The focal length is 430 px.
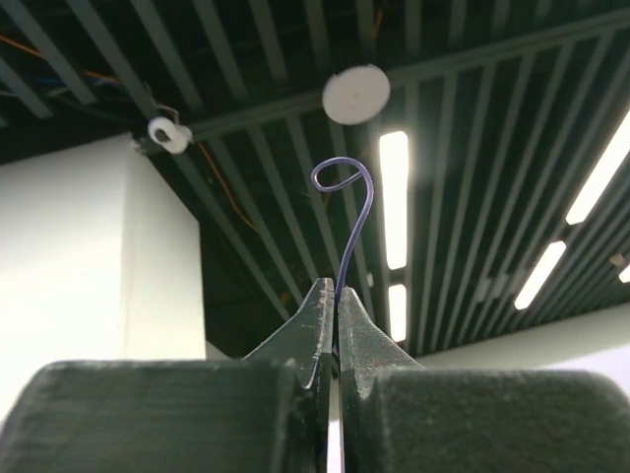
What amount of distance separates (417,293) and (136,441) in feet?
10.121

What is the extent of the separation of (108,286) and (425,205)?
1544 millimetres

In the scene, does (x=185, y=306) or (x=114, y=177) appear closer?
(x=114, y=177)

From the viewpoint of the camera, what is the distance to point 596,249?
113.79 inches

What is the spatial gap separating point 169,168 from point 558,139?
1.654 metres

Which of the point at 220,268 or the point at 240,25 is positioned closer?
the point at 240,25

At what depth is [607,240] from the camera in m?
2.826

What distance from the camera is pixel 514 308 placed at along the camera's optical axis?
350.7 cm

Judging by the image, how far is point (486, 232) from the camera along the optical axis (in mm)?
2519

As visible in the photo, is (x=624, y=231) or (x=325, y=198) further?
(x=624, y=231)

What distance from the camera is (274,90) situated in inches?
54.85

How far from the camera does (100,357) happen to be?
3.345 ft

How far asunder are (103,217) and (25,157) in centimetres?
42.4

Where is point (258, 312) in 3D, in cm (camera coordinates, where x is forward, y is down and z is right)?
(282.4, 50.3, -36.8)

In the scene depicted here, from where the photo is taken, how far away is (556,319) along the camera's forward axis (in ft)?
12.607

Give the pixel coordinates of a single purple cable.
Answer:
[348,246]

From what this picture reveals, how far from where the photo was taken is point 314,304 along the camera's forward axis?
119mm

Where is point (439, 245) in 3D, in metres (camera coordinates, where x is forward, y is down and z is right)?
(2.528, 0.057, 0.754)
